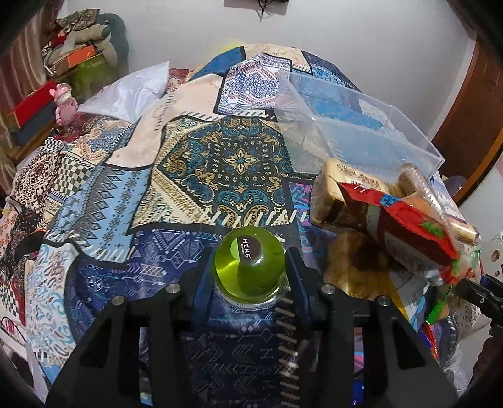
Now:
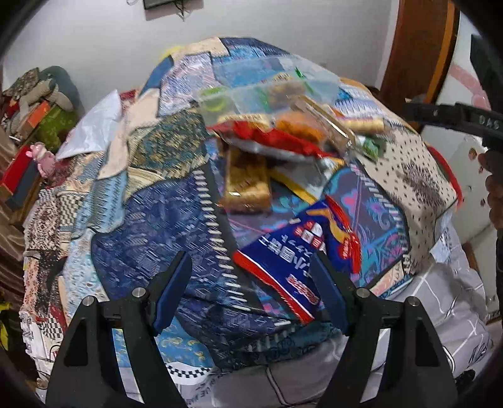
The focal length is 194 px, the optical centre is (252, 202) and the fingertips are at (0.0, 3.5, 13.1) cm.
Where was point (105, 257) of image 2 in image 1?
[86, 318]
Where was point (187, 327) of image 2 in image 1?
out of view
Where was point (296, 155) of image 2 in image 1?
[437, 276]
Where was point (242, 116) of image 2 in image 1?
[353, 170]
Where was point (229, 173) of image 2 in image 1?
[346, 276]
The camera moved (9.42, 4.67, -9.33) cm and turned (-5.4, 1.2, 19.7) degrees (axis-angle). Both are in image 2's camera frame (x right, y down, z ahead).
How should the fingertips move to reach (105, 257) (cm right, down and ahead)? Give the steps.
Match in image 1: (86, 318)
Lens distortion: too large to triangulate
Depth ≈ 18.2 cm
Right of the camera ≈ -18.2 cm
Down from the camera ≈ 6.9 cm
Offset = (right, down, depth) − fingertips = (-18.2, 6.9, 18.2) − (0.0, 3.5, 13.1) = (-18.2, 3.4, 5.1) cm
Would the fingertips close on that exact spot? no
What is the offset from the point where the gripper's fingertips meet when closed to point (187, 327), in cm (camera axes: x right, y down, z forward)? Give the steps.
Match in image 1: out of view, so can't triangulate
Depth ≈ 14.8 cm
Right of the camera ≈ -6.1 cm
Down from the camera ≈ 11.8 cm
Offset = (right, down, depth) − fingertips = (-6.1, 11.8, 14.8) − (0.0, 3.5, 13.1) = (-6.1, 8.3, 1.7) cm
Would the fingertips close on that exact spot? no
